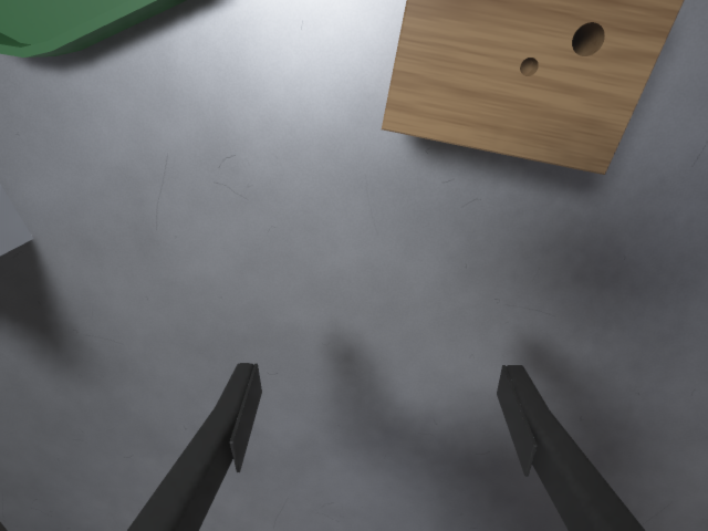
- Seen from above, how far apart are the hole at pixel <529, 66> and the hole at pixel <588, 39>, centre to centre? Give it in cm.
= 1.4
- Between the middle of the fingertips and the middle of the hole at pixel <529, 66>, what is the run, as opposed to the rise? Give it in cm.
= 9.5
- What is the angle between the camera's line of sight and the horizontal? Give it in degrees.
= 62
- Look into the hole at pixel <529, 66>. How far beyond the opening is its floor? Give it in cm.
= 0.6
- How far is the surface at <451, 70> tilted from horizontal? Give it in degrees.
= 0
